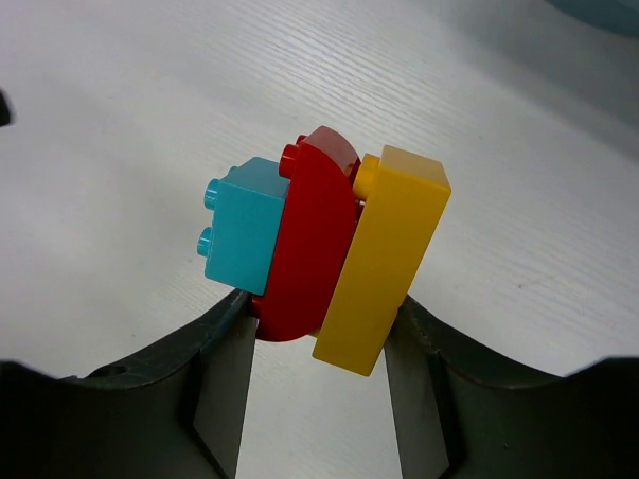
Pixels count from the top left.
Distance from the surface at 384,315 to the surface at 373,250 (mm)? 20
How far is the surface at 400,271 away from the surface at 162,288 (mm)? 229
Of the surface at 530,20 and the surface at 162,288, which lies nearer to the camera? surface at 530,20
